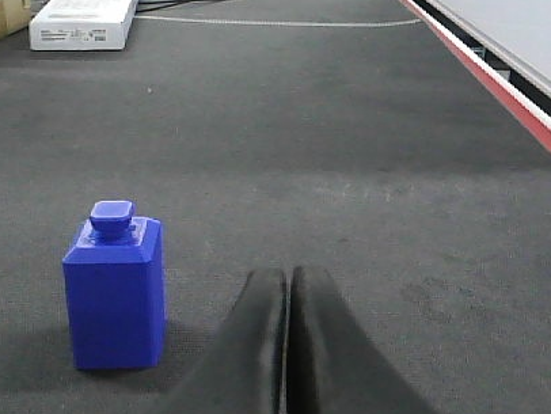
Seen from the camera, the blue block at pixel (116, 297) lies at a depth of 14 inches.
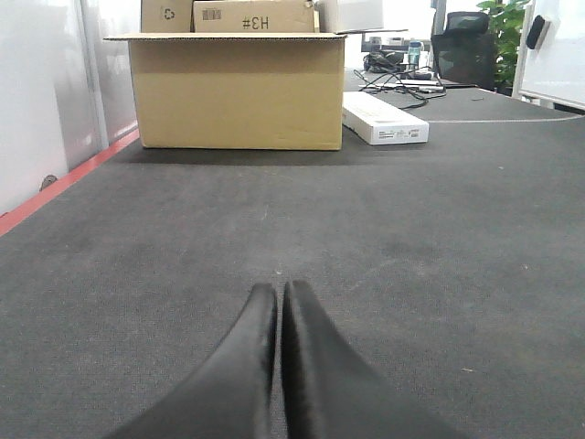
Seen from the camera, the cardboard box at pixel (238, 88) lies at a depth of 38 inches.
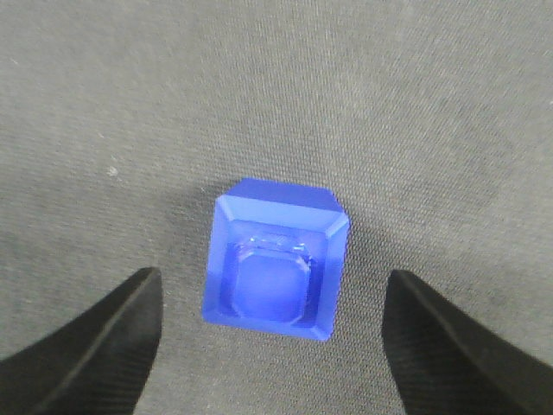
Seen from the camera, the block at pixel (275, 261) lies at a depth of 5 inches.
